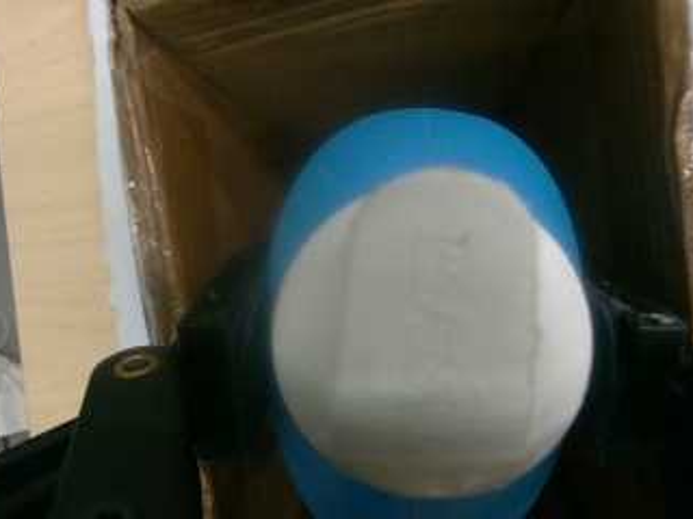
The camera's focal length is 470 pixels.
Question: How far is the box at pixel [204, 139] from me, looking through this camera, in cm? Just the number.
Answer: 10.5

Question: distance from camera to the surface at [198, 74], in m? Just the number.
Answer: 0.091

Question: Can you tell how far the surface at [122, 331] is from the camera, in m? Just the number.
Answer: 0.283

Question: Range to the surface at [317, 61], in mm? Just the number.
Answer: 96

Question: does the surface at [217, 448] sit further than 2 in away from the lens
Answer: yes

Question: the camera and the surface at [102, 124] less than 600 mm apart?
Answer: yes

